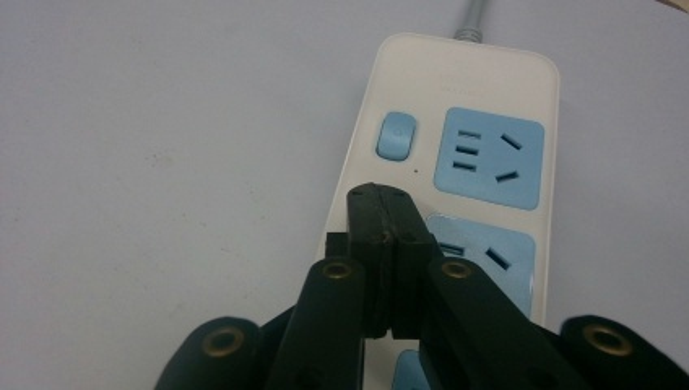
Operator: Check whether the camera can see a white power strip.
Robot: Yes
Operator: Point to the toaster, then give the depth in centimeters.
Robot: I don't see any toaster in this image.
